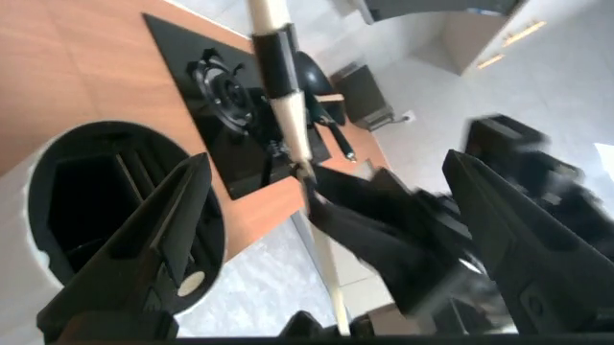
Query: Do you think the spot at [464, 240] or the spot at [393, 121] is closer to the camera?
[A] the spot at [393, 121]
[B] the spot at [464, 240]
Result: [B]
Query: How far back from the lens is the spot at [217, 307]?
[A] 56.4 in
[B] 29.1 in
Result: [A]
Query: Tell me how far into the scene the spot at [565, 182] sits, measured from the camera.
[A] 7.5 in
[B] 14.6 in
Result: [A]
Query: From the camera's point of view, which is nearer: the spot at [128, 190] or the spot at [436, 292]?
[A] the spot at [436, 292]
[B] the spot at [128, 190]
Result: [A]
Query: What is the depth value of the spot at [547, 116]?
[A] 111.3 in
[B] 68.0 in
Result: [B]
